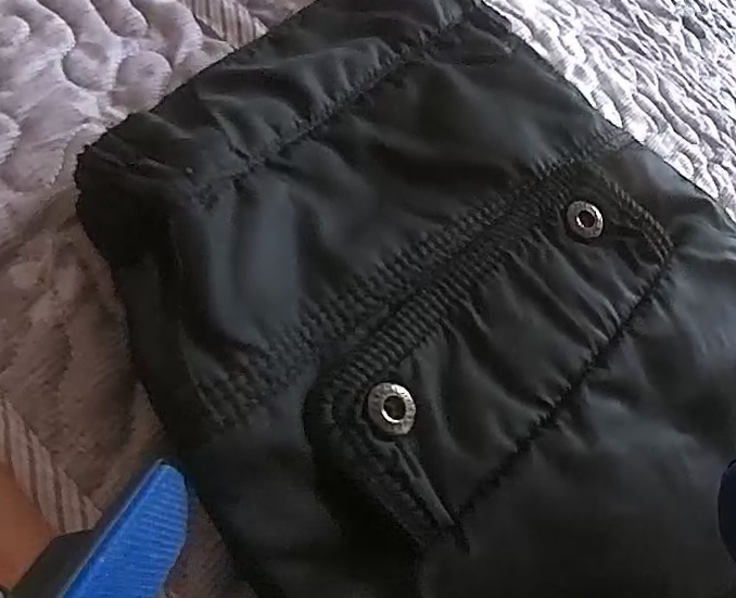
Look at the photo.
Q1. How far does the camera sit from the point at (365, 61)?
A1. Roughly 18.1 cm.

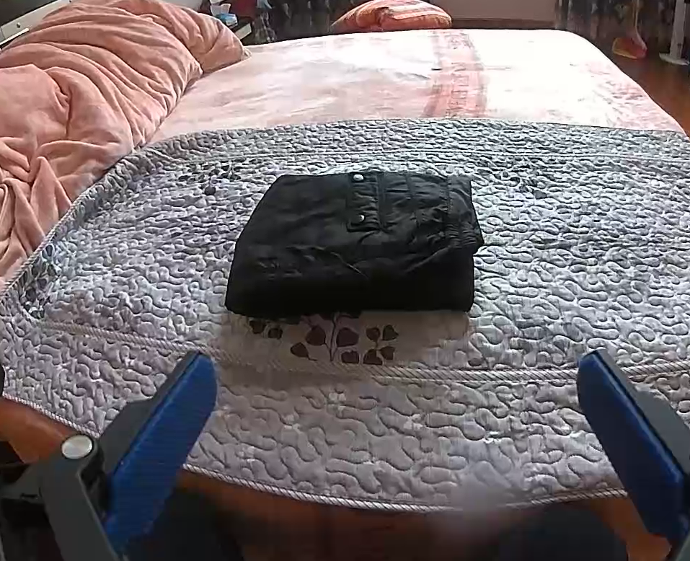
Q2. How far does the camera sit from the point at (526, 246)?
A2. Roughly 60.6 cm.

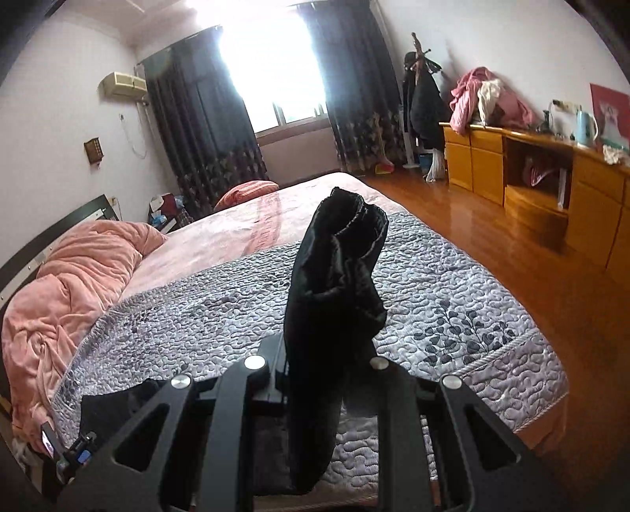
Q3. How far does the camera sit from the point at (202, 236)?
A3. Roughly 128.4 cm.

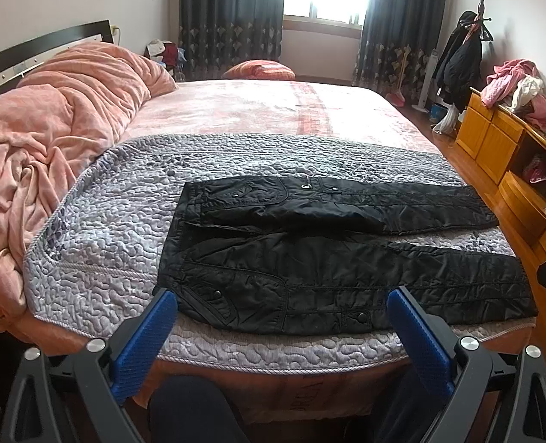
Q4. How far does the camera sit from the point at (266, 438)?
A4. Roughly 59.5 cm.

